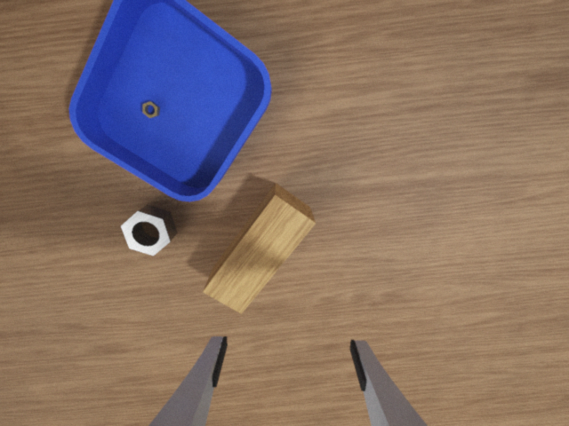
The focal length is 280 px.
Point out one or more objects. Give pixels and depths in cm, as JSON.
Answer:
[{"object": "tray", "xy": [179, 83], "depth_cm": 19.4}, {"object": "block", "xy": [260, 248], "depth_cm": 20.0}, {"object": "nut", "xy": [143, 239], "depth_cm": 22.5}]

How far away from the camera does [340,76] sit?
0.20 m

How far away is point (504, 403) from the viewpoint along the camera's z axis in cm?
30.7

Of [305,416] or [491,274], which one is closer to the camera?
[491,274]

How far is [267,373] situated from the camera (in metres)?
0.28

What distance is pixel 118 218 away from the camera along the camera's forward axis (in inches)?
8.97

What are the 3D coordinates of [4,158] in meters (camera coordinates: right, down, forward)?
(-0.207, -0.040, 0.210)

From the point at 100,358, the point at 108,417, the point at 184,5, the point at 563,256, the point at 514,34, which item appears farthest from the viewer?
the point at 108,417

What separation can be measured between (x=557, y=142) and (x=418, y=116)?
111mm

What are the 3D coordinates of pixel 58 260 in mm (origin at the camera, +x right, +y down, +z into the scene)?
(-190, 40, 239)

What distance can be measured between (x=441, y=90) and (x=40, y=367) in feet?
1.41

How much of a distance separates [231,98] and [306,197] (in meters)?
0.09

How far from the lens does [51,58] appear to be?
0.622 ft

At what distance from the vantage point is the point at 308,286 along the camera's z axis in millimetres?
253

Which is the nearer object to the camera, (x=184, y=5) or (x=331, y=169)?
(x=184, y=5)

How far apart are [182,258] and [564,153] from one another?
313mm

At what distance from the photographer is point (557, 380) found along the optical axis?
297 mm

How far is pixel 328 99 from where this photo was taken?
0.662ft
